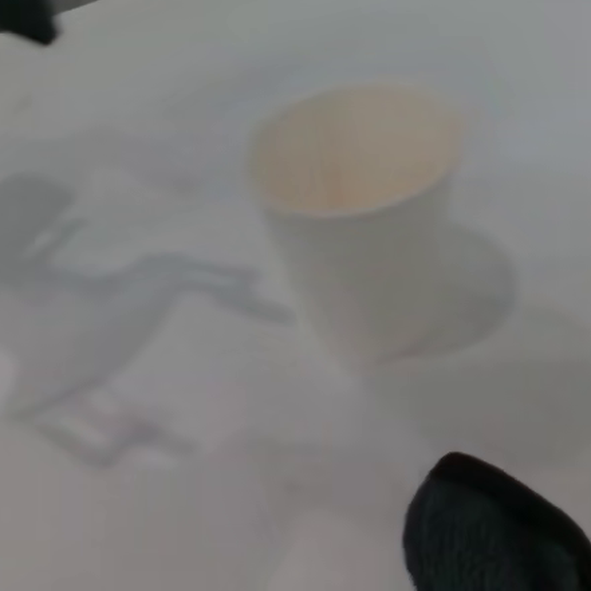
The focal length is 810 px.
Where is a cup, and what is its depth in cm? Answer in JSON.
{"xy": [369, 282], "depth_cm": 27.7}
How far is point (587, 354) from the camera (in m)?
0.29
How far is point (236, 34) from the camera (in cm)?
49.2
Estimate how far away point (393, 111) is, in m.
0.29
